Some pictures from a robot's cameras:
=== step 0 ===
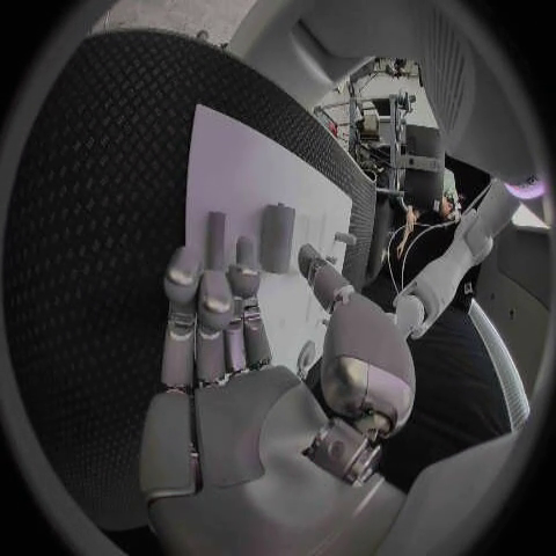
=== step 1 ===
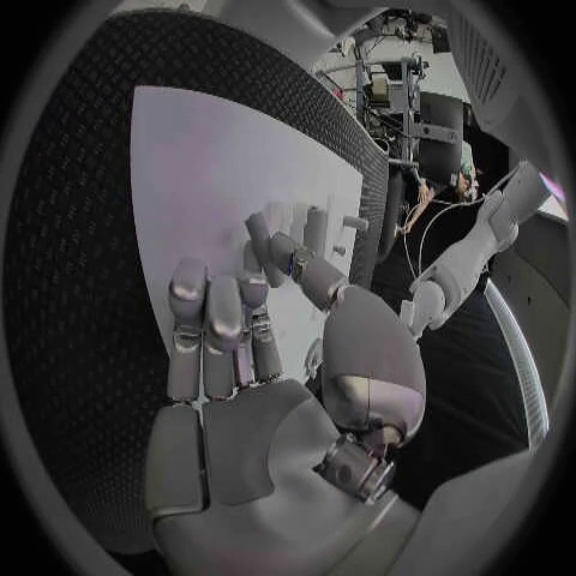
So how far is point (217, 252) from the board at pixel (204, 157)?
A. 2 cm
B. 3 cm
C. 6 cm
C.
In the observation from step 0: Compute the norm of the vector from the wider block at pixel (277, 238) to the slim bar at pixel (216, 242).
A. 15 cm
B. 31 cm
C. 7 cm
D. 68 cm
C.
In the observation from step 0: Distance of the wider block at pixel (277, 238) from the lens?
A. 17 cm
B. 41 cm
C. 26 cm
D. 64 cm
A.
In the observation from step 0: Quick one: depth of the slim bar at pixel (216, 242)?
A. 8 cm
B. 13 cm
B.
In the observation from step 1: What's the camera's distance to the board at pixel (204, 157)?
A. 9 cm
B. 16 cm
A.
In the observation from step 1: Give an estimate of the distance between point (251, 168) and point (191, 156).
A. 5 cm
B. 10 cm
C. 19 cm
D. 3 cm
A.
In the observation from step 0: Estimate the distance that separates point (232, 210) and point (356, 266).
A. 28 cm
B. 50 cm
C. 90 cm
B.
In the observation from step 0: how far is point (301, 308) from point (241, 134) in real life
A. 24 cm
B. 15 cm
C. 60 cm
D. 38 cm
A.
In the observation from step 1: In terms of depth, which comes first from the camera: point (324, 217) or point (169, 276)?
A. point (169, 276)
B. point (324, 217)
A.
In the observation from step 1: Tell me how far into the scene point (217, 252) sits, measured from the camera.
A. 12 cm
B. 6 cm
A.
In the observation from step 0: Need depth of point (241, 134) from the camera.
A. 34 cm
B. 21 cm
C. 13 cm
C.
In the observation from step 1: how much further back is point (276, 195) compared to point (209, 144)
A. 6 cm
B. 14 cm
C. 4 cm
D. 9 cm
A.
